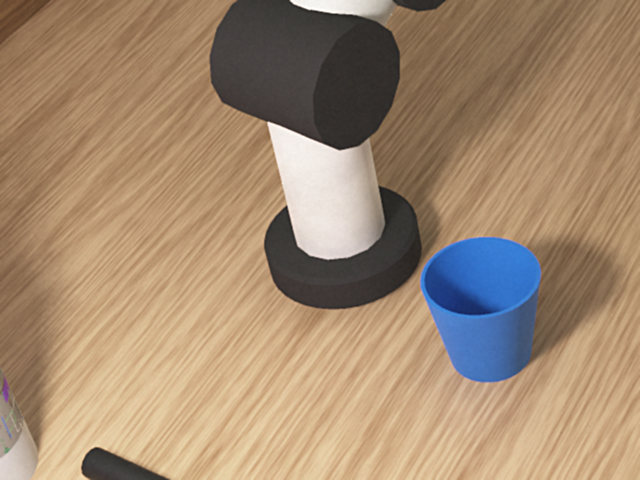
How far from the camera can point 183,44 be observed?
1563 mm

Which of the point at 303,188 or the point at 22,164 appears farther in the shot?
the point at 22,164

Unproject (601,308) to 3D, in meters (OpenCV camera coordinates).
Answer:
(0.223, 0.054, 1.152)

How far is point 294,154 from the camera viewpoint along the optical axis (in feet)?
3.73

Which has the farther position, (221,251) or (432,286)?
(221,251)

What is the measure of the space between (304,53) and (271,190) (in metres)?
0.29

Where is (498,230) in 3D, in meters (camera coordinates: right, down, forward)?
(0.153, -0.008, 1.244)

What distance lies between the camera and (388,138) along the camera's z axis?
137.1 centimetres

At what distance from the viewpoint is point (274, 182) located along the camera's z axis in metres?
1.35

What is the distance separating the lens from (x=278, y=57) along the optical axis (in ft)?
3.53

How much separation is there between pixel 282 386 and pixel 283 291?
103 millimetres

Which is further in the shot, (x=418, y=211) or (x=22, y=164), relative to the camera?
(x=22, y=164)

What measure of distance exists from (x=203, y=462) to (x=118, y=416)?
93 millimetres

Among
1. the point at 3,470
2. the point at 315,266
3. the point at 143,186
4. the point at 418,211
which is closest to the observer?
the point at 3,470

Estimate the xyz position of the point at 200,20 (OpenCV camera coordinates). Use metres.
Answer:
(-0.131, -0.240, 1.595)

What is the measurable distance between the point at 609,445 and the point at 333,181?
0.29m

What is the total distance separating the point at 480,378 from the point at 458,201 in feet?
0.73

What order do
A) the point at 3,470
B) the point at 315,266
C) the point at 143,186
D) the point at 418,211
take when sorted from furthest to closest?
the point at 143,186 → the point at 418,211 → the point at 315,266 → the point at 3,470

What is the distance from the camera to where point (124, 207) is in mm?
1361

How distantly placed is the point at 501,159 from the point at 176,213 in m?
0.30

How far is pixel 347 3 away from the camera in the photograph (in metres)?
1.09

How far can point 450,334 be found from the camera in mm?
1081

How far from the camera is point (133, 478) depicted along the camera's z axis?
42.01 inches
